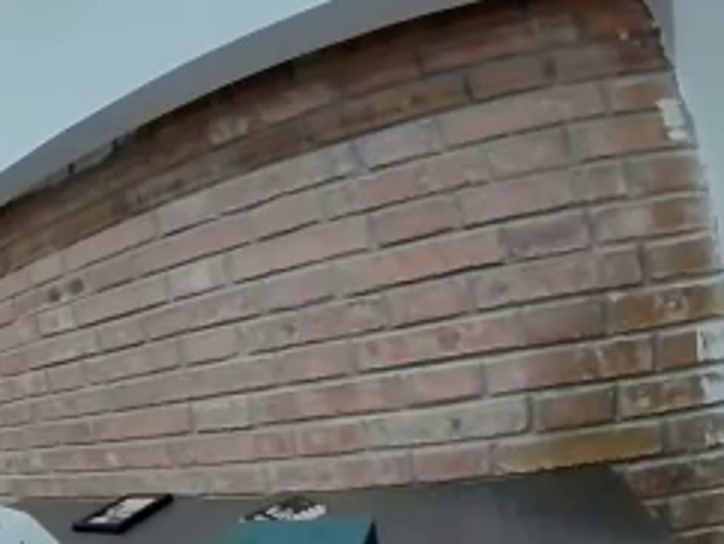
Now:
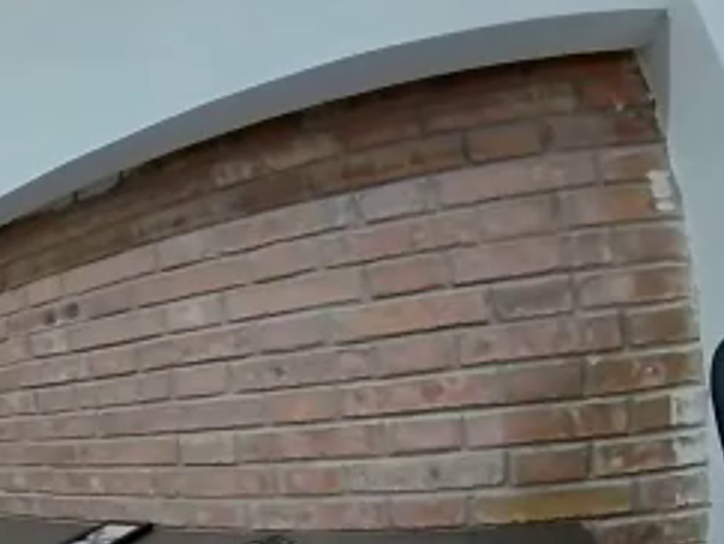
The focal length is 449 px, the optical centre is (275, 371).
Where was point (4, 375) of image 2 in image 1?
[12, 358]
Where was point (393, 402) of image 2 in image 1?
[408, 352]
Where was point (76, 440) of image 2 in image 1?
[88, 417]
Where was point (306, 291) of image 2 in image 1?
[312, 244]
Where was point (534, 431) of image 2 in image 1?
[556, 374]
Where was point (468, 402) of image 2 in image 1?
[486, 347]
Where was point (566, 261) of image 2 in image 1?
[580, 196]
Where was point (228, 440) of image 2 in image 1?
[242, 404]
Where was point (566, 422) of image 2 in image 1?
[590, 363]
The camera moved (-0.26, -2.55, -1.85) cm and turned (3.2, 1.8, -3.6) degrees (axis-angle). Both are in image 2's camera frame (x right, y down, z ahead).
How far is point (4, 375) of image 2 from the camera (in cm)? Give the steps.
Match in image 1: (12, 358)
Lens distortion: too large to triangulate
Depth ~ 94.3 cm
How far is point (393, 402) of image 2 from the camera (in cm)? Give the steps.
Match in image 1: (408, 352)
Lens distortion: small
Without the rotation = (408, 352) rotated by (-3.2, -1.8, 3.6) degrees = (393, 385)
Shift in y = 385 - 402 = -17 px
Pixels from centre = 385 - 371 = 14 px
Depth = (focal length * move down - pixels from centre * move ahead) / shift = (449 * (-2.55) - 14 * (-1.85)) / (-17) = (-1144.95 - (-25.9)) / (-17) = -1119.05 / (-17) = 65.8 cm
